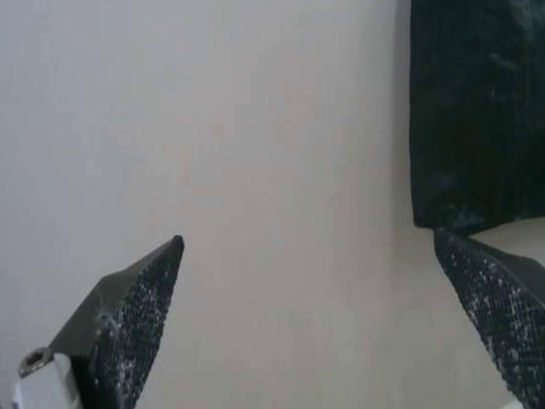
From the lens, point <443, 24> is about 38.1cm away.
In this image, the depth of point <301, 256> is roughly 54.1cm.
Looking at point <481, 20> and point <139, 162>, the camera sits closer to point <481, 20>.
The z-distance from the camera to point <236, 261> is 55.7cm.
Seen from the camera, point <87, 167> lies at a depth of 53.3cm.
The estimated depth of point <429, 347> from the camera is 56.5cm.
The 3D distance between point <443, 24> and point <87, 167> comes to 56.1cm.
